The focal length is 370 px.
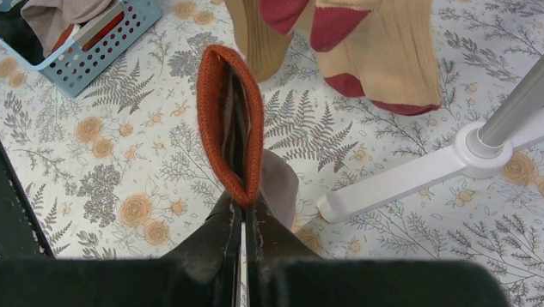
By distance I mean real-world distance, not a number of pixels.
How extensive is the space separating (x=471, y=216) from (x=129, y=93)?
0.455m

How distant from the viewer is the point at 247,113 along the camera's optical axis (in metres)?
0.128

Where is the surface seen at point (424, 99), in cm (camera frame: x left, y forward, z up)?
(-13.0, 32.6, 4.6)

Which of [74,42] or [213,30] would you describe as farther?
[213,30]

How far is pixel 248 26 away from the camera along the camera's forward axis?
391 millimetres

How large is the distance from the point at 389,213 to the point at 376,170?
5.1 centimetres

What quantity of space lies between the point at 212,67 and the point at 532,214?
0.408 metres

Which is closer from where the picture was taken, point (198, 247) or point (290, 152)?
point (198, 247)

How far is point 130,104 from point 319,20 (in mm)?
354

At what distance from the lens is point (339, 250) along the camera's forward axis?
1.318 ft

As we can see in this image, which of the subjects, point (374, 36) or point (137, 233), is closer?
point (374, 36)

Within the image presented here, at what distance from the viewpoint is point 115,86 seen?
0.527 metres

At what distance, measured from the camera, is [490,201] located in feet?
1.340

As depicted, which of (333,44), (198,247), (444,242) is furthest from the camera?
(444,242)

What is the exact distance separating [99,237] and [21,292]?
451 mm

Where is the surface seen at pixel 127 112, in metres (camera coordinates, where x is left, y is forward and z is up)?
(0.201, 0.504, 0.057)

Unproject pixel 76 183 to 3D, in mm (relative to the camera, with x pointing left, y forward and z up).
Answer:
(255, 465, -40)

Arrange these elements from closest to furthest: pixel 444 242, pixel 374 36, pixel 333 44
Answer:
pixel 333 44, pixel 374 36, pixel 444 242

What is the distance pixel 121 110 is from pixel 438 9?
18.25 inches

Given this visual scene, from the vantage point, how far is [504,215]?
0.401 m

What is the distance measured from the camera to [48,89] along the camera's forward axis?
1.762 feet

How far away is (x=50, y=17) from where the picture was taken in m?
0.494

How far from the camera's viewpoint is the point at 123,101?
1.684 ft
